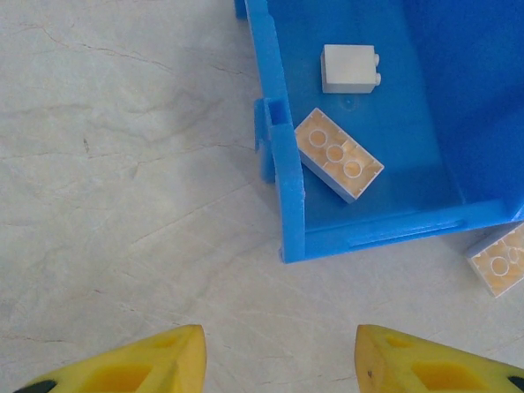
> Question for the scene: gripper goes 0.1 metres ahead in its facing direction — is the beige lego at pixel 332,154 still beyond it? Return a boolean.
True
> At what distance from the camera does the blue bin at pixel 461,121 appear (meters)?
Approximately 0.239 metres
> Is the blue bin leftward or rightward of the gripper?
Right
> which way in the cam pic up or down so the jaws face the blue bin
Up
